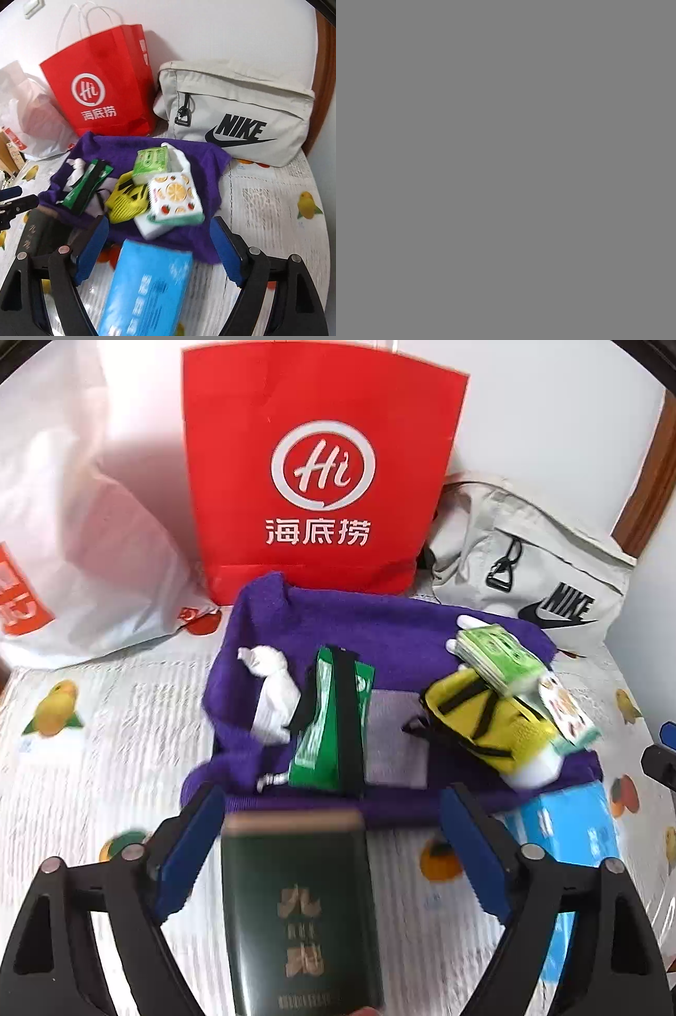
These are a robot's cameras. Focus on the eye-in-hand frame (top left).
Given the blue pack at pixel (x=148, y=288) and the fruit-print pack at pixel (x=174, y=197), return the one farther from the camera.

The fruit-print pack is more distant.

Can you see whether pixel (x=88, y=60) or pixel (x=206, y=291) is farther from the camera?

Pixel (x=88, y=60) is the farther one.

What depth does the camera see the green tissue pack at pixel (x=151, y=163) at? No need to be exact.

It's roughly 230 millimetres from the lens.

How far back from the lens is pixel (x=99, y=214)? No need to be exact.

Depth: 253 millimetres.

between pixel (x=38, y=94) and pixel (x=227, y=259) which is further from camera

Pixel (x=38, y=94) is further.

